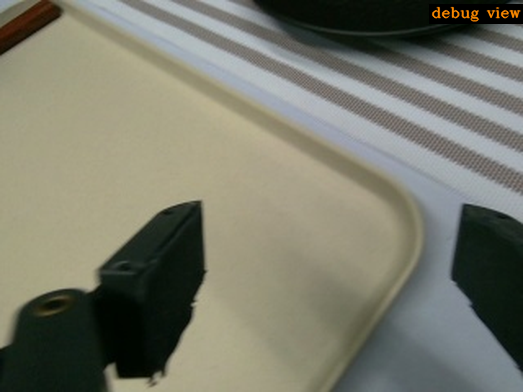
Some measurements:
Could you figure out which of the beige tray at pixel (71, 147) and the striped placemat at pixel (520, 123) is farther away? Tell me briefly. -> Looks like the beige tray.
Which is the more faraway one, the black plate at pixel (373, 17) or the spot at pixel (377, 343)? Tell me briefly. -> The black plate at pixel (373, 17) sits farther back.
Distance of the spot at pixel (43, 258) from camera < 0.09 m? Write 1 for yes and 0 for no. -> 0
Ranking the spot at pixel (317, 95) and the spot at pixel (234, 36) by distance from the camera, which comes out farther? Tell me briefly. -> Probably the spot at pixel (234, 36).
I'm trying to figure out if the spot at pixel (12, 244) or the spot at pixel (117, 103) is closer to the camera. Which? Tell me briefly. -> The spot at pixel (12, 244).
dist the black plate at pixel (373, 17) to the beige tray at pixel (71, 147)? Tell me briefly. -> Just about 0.204 m.
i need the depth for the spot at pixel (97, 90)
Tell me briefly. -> 0.254 m or so.
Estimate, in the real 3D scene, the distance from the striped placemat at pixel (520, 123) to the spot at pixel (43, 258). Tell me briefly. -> Roughly 0.259 m.
